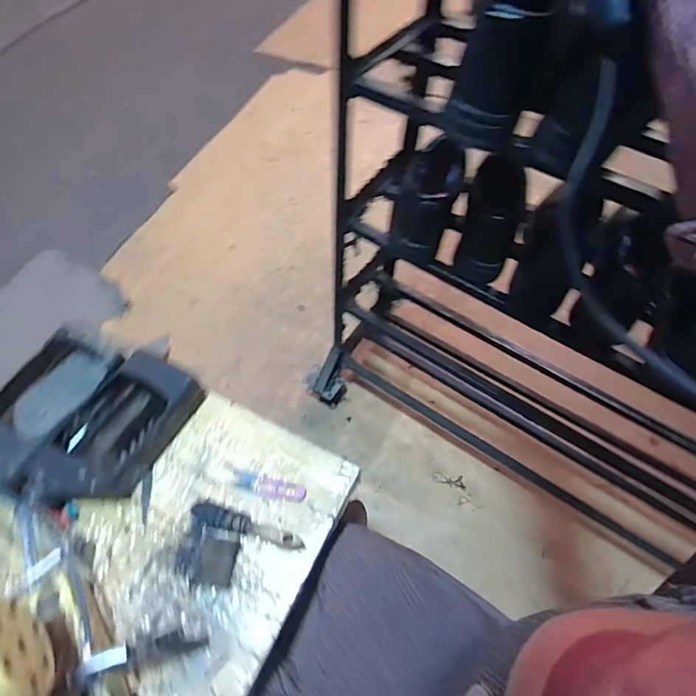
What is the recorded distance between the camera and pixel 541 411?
42.38 inches

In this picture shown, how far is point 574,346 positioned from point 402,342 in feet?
1.885

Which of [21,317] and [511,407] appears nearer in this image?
[511,407]

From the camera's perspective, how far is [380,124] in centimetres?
82.3

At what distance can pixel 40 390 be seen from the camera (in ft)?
2.152

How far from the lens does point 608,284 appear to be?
70.5 cm

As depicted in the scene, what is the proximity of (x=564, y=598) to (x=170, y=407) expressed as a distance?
973 millimetres

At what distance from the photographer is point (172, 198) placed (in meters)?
1.634

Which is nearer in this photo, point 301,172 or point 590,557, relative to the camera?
point 590,557

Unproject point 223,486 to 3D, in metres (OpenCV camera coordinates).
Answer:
(-0.164, 0.181, 0.589)

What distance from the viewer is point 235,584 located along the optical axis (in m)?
0.527

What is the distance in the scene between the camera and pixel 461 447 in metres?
1.125

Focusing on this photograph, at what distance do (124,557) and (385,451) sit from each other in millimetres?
686

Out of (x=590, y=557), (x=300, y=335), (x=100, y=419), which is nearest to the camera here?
(x=100, y=419)

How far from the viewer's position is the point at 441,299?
1054 millimetres

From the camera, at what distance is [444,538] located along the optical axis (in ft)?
3.280

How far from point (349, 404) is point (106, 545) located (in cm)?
72.2

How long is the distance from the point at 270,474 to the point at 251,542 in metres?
0.085

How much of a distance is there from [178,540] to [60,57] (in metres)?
2.643

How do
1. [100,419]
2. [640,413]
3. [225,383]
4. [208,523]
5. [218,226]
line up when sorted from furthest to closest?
[218,226], [225,383], [640,413], [100,419], [208,523]

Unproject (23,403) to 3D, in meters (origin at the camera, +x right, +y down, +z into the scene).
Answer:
(-0.462, 0.079, 0.641)

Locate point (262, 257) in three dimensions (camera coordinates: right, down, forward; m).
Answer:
(-0.281, -0.295, 1.469)

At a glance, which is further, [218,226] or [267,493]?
[218,226]
